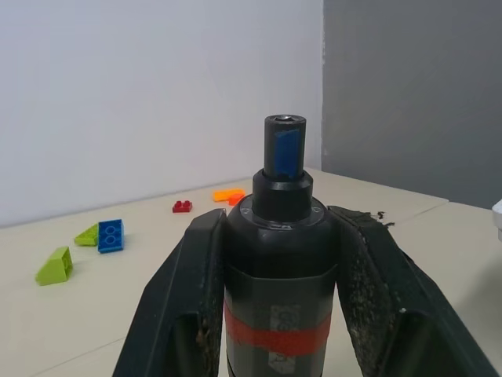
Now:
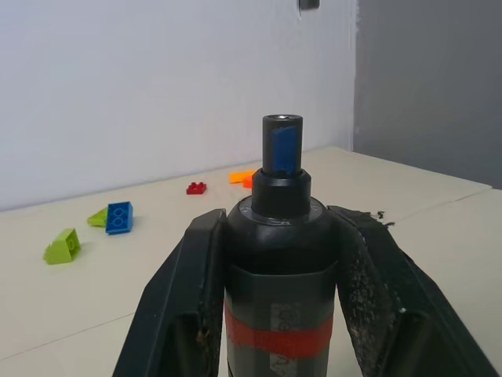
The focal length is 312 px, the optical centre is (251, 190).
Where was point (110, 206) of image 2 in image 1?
[100, 224]
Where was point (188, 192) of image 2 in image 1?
[174, 210]
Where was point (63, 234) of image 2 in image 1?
[58, 252]
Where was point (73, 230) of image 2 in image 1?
[67, 248]
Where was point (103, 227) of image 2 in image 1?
[93, 246]
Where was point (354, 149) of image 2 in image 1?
[323, 169]
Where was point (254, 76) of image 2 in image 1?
[233, 100]
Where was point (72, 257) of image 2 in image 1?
[66, 276]
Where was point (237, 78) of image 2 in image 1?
[217, 101]
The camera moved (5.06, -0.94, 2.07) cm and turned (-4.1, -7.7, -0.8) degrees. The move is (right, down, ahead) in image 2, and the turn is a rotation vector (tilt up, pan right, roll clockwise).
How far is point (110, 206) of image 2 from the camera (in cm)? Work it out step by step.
Same point in image 1: (100, 224)
Lens distortion: small
Corrected for the turn = (100, 224) rotated by (4.1, 7.7, 0.8) degrees = (149, 199)
Shift in x = 149 - 110 = 39 px
Pixels from centre = 149 - 251 = -102 px
Depth = (focal length · move right - pixels from centre · move ahead) / shift = (312 · 5.06 - (-102) · 2.07) / 39 = (1578.72 - (-211.14)) / 39 = 1789.86 / 39 = 45.9 cm
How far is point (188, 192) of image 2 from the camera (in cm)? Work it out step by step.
Same point in image 1: (174, 210)
Lens distortion: small
Corrected for the turn = (174, 210) rotated by (4.1, 7.7, 0.8) degrees = (217, 187)
Shift in x = 217 - 188 = 29 px
Pixels from centre = 217 - 251 = -34 px
Depth = (focal length · move right - pixels from centre · move ahead) / shift = (312 · 5.06 - (-34) · 2.07) / 29 = (1578.72 - (-70.38)) / 29 = 1649.1 / 29 = 56.9 cm
